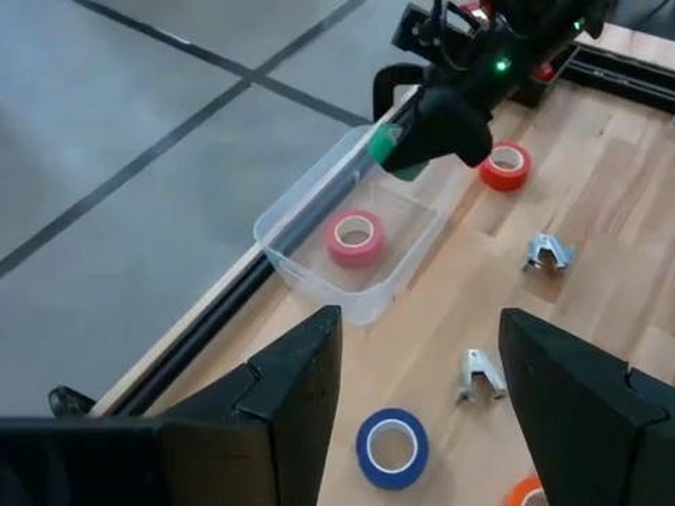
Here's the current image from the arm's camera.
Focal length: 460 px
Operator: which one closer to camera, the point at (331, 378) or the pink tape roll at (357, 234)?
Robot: the point at (331, 378)
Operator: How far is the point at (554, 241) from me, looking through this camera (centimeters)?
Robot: 47.6 cm
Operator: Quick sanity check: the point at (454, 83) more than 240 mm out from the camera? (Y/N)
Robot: Y
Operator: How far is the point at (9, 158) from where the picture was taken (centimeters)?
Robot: 205.7 cm
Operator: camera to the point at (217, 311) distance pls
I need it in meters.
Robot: 0.480 m
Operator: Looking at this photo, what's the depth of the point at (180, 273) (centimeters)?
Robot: 159.3 cm
